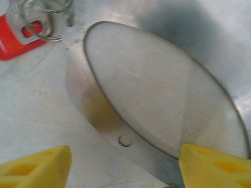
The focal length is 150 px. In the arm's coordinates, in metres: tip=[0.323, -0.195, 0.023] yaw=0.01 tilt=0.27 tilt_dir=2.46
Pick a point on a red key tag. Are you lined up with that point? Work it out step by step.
Red key tag: pixel (14, 39)
Spot straight below the gripper: (126, 145)
Offset right in the image ≈ -0.066 m
Offset up in the image ≈ 0.067 m
Image right, in the arm's axes = (cos(yaw), sin(yaw)) = (cos(0.01), sin(0.01)) = (1.000, 0.010)
Image up, in the arm's axes = (-sin(yaw), cos(yaw)) = (-0.010, 1.000)
Move = offset right · image right + offset up · image up = -0.066 · (1.000, 0.010) + 0.067 · (-0.010, 1.000) = (-0.067, 0.066) m
New position = tip + move = (0.323, -0.195) + (-0.067, 0.066) = (0.256, -0.129) m
Length of the move = √((-0.067)² + 0.066²) = 0.094 m
Lined up (within 0.02 m)? 0.094 ≥ 0.02, so no
